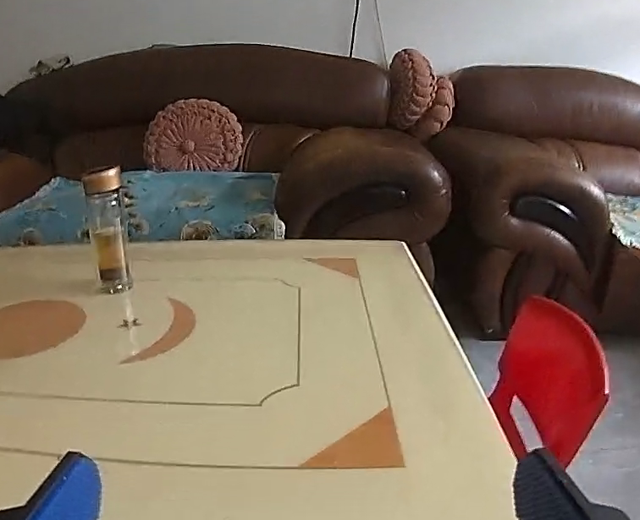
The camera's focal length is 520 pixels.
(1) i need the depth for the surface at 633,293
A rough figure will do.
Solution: Roughly 1.5m.
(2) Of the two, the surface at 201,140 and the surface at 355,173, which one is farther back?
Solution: The surface at 201,140 is the more distant one.
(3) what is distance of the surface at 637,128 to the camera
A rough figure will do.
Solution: Approximately 1.9m.
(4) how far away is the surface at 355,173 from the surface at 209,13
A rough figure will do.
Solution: Roughly 1.2m in a straight line.
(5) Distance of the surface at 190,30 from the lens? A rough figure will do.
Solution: It's 2.1m away.
